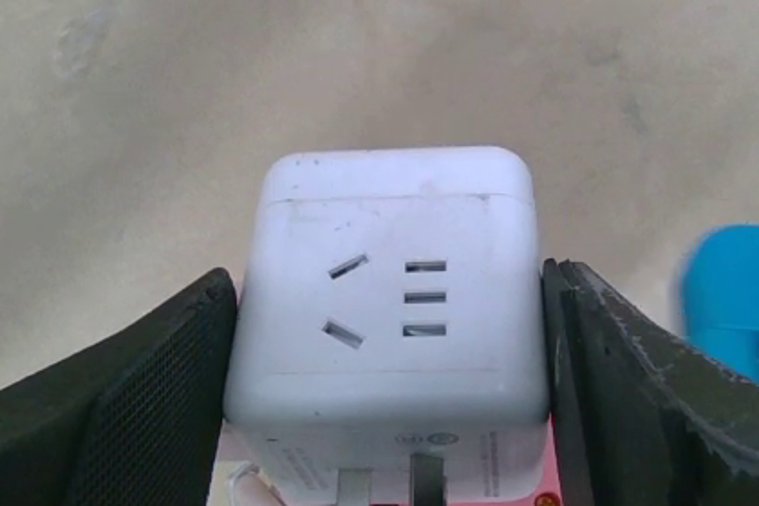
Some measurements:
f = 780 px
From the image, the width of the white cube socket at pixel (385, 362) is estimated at 0.053 m.
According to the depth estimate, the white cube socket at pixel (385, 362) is 0.130 m from the camera.
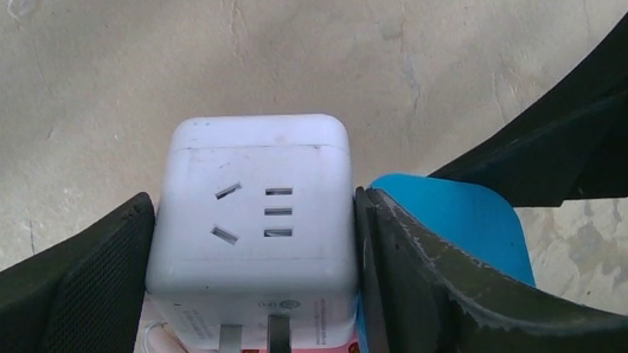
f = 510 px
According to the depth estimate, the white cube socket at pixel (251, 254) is 0.130 m from the camera.
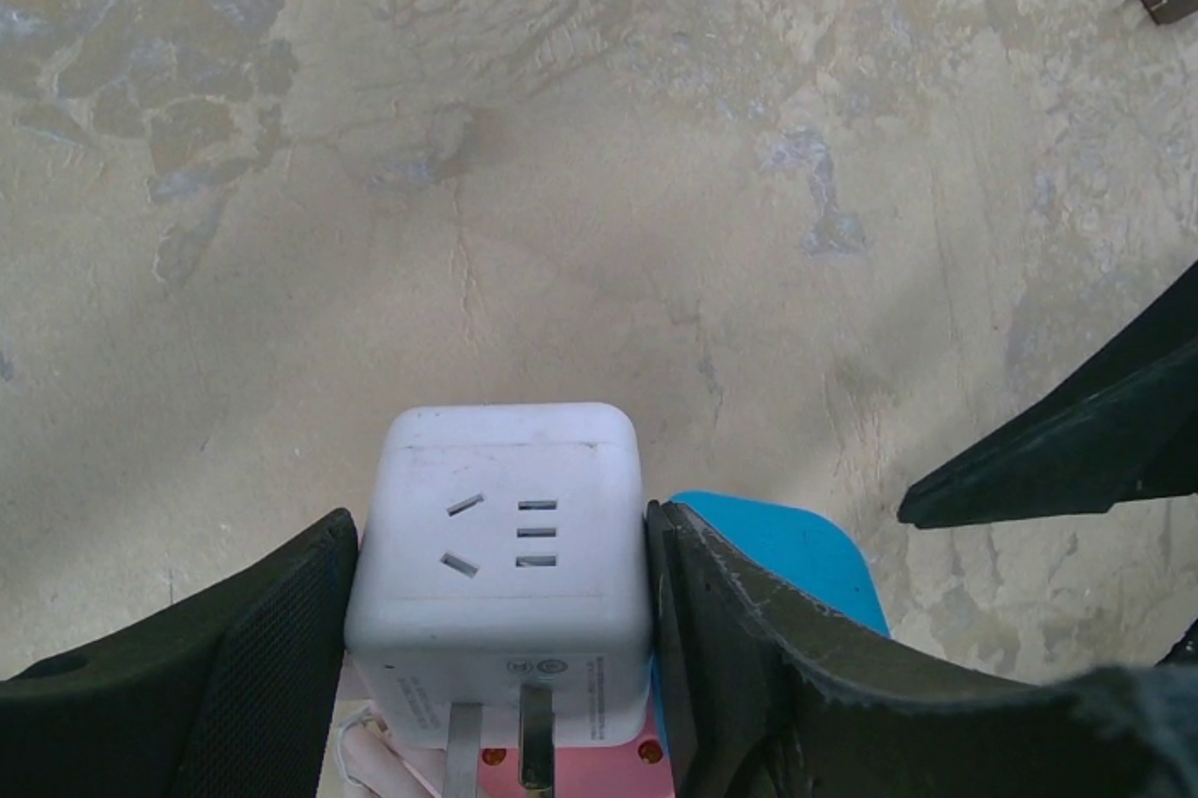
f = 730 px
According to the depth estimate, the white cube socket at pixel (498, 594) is 0.130 m from the camera.
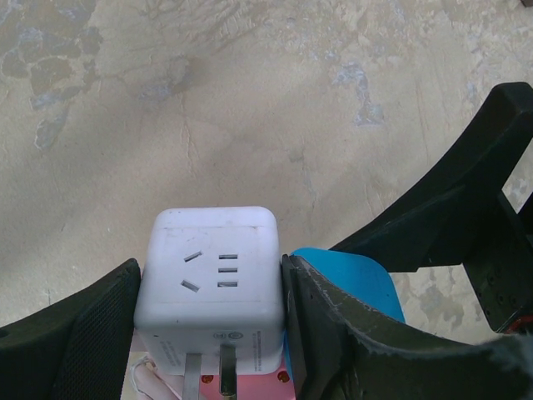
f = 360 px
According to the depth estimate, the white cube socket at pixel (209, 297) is 0.131 m from the camera.
